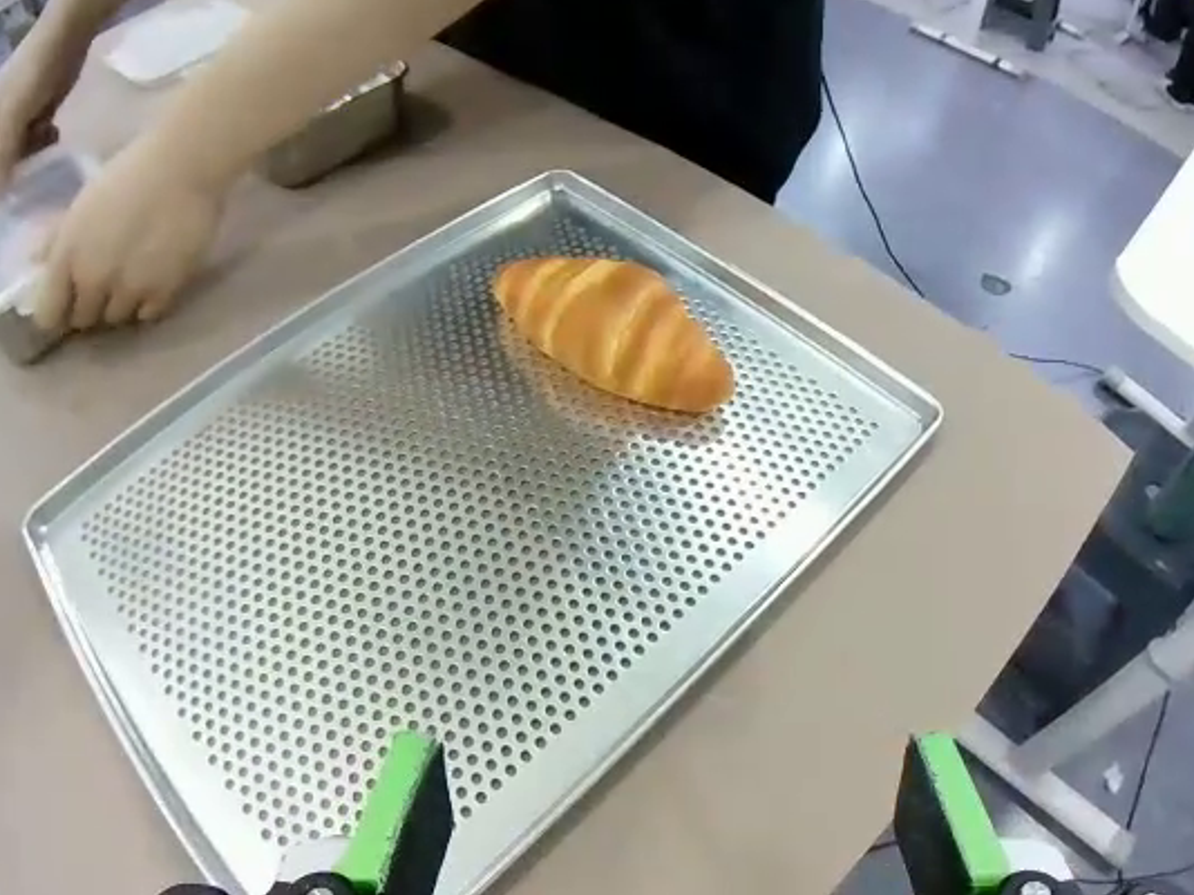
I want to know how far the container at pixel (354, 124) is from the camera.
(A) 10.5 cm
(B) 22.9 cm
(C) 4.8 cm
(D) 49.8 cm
D
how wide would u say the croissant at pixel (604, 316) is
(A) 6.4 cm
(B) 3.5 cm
A
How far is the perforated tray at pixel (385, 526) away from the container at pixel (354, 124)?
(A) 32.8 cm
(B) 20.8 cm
A
